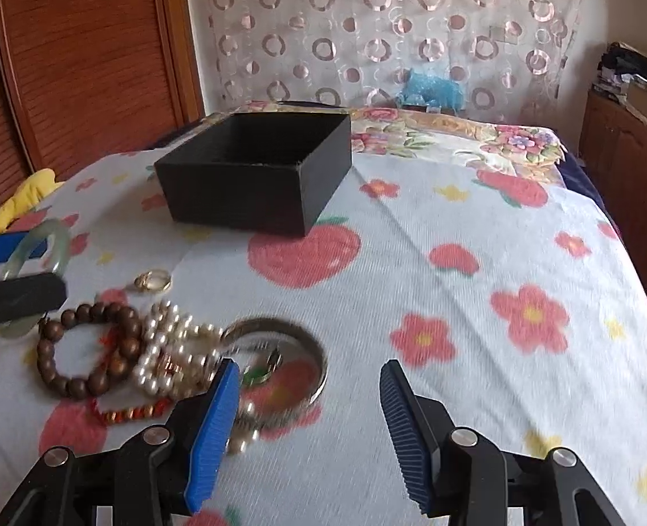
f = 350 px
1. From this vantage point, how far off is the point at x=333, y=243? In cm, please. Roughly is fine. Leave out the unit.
25
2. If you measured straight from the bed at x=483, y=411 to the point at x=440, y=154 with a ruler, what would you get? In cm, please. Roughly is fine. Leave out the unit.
103
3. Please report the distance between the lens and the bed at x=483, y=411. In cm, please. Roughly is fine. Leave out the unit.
14
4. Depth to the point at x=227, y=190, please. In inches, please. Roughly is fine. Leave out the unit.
10
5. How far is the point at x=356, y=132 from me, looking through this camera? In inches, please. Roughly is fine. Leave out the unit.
48
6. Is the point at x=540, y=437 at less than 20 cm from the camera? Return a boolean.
true
